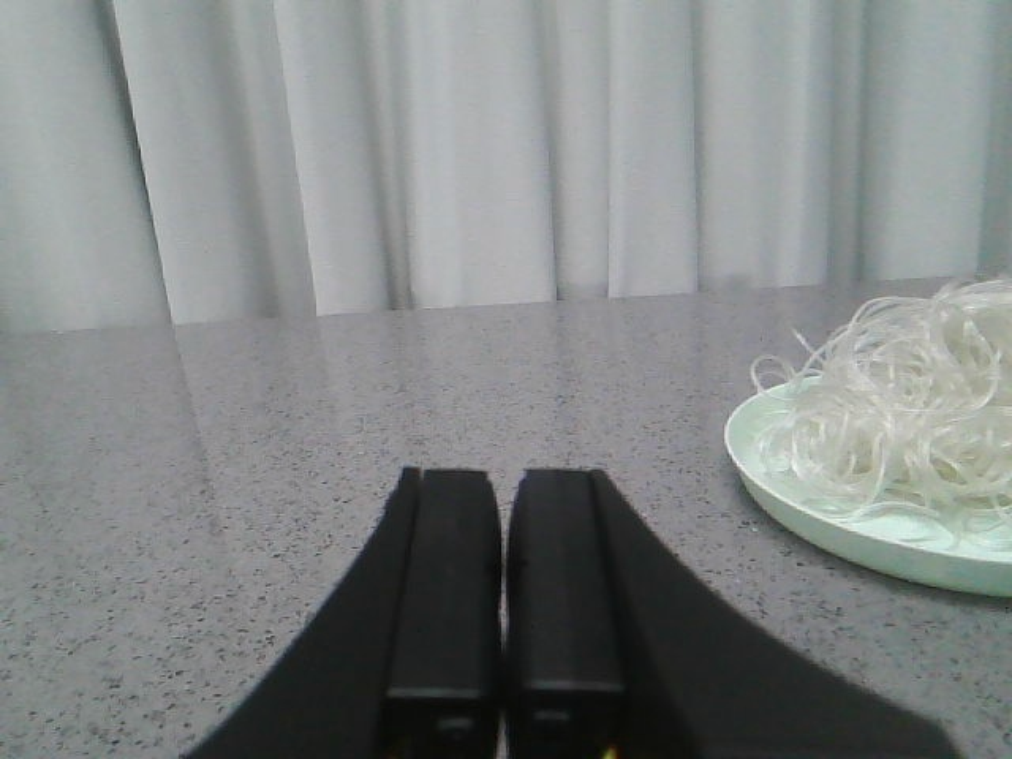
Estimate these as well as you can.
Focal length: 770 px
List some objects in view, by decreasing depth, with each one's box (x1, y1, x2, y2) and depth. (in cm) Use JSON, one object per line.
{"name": "white noodle bundle", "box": [751, 278, 1012, 550], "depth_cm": 31.6}
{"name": "light green plate", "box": [724, 389, 1012, 596], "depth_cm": 26.3}

